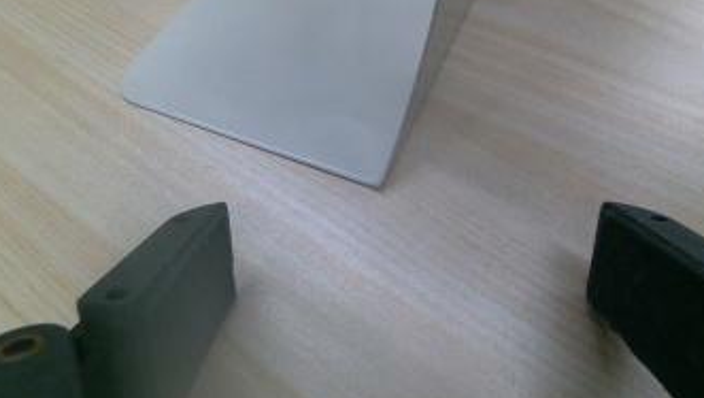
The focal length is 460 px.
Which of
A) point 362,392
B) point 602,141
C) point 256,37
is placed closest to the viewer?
point 362,392

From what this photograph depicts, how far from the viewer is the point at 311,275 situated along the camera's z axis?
10.7cm

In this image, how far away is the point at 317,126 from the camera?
0.416 ft

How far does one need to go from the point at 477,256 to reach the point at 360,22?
0.083 metres

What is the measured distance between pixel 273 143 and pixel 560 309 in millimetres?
81

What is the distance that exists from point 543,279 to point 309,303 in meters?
0.053

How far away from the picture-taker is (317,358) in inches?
3.85

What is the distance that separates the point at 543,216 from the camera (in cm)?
11.1

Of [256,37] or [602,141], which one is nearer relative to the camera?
[602,141]

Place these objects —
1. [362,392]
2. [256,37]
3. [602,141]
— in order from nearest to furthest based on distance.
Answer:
[362,392] < [602,141] < [256,37]

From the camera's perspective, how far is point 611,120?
125 mm

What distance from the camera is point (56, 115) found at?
0.133m

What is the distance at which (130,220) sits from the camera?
116mm

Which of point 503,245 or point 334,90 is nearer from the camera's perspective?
point 503,245

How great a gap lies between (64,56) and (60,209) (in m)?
0.056

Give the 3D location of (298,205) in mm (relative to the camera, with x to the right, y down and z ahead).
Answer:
(-13, 2, 116)

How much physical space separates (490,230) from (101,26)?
5.35 inches

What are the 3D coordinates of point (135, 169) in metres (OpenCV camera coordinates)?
(-0.057, -0.008, 0.123)

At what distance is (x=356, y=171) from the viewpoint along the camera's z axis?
0.120 metres

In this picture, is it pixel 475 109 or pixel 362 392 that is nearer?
pixel 362 392

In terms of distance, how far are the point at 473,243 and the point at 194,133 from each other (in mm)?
80

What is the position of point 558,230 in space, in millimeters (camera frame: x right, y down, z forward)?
(50, 8, 109)

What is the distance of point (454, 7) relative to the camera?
14.7 centimetres
